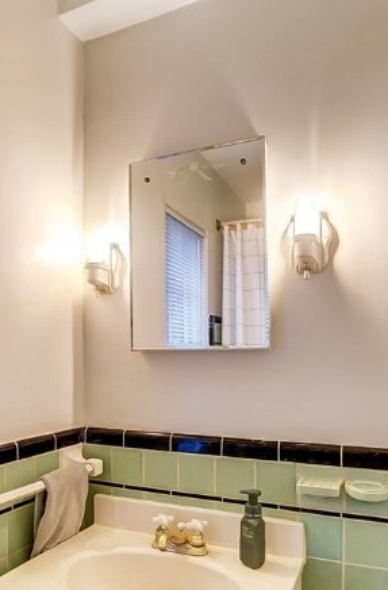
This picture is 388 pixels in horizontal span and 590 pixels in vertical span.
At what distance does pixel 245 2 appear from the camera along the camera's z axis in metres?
1.53

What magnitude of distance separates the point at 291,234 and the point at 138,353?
62cm

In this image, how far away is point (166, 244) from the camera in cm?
150

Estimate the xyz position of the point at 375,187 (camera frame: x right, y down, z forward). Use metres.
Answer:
(0.50, -0.29, 1.31)

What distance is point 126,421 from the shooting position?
57.4 inches

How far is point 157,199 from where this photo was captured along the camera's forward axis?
1528 millimetres

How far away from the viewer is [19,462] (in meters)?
1.20

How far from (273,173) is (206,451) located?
0.89 m

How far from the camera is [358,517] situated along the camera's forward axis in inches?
46.0

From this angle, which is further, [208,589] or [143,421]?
[143,421]

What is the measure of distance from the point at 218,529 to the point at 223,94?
139 centimetres

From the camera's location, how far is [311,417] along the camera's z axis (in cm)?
126

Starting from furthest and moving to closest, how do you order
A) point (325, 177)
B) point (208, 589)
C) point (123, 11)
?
point (123, 11), point (325, 177), point (208, 589)

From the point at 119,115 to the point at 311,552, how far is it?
1.57 metres

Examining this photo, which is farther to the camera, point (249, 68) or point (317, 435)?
point (249, 68)

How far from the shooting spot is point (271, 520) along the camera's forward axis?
1225 millimetres

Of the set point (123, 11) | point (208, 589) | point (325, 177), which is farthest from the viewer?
point (123, 11)

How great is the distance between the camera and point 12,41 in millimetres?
1383

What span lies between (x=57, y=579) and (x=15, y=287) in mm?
832

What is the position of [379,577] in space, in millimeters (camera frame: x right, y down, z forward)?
(507, 775, 1131)

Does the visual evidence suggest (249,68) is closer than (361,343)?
No

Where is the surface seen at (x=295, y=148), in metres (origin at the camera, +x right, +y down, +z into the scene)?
(0.30, -0.43, 1.40)

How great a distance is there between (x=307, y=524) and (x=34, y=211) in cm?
127
